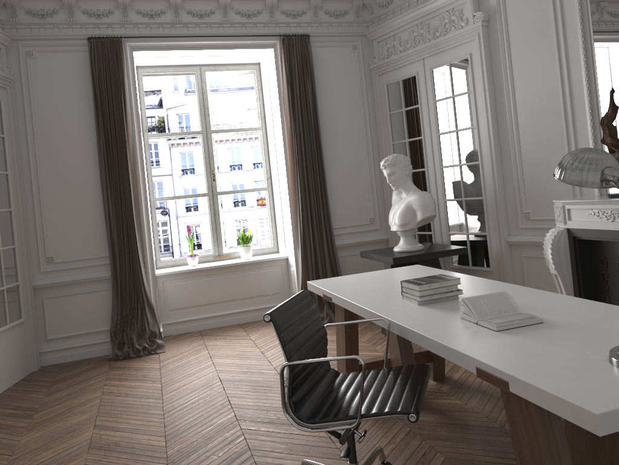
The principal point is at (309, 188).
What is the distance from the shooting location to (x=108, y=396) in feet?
13.3

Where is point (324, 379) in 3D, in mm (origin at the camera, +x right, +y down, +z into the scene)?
(68, 868, 2441)

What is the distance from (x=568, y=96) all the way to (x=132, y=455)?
13.1 feet

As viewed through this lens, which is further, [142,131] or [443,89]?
[142,131]

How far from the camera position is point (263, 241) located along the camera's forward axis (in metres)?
9.31

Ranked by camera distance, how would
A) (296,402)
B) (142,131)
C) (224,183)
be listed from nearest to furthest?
(296,402)
(142,131)
(224,183)

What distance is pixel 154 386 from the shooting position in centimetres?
419

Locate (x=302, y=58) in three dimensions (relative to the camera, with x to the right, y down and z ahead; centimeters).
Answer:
(-8, -144, 589)

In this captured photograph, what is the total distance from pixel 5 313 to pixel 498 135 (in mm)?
4598

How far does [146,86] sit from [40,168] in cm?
400

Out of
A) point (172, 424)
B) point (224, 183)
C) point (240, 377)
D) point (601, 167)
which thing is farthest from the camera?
point (224, 183)

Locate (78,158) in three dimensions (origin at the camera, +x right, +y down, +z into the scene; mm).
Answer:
(-2284, -297, 5277)

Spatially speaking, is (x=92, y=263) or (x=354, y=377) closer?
(x=354, y=377)

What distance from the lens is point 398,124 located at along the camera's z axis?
19.2 feet

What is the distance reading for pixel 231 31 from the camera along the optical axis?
574 cm

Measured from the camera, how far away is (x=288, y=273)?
244 inches

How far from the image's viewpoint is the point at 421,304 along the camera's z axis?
277cm

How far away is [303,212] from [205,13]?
2347 mm

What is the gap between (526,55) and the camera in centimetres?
454

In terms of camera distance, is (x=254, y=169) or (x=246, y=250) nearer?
(x=246, y=250)

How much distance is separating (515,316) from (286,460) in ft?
4.74

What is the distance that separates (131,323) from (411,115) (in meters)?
3.55

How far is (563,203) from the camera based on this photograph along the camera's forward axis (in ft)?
12.7
